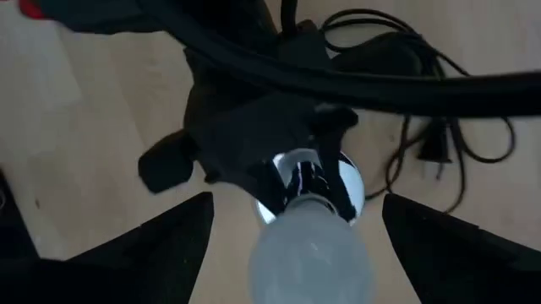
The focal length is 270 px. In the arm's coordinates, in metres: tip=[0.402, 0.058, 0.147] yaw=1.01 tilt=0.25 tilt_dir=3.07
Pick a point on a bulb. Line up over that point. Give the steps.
Bulb: pixel (308, 260)
Going straight down, the gripper lands at: (301, 154)
Gap right in the image ~ 0.005 m
Gap up in the image ~ -0.029 m
Image right, in the arm's axes = (cos(yaw), sin(yaw)) = (cos(1.01), sin(1.01)) = (0.532, 0.847)
Image up, in the arm's axes = (-sin(yaw), cos(yaw)) = (-0.847, 0.532)
Move = gap right * image right + gap up * image up = 0.005 * (0.532, 0.847) + (-0.029) * (-0.847, 0.532) = (0.027, -0.011) m
Goal = tip + move = (0.402, 0.058) + (0.027, -0.011) = (0.429, 0.047) m
Length of the move = sqrt(0.027**2 + (-0.011)**2) = 0.029 m
Lined up to begin with (within 0.02 m)? 0.029 >= 0.02, so no
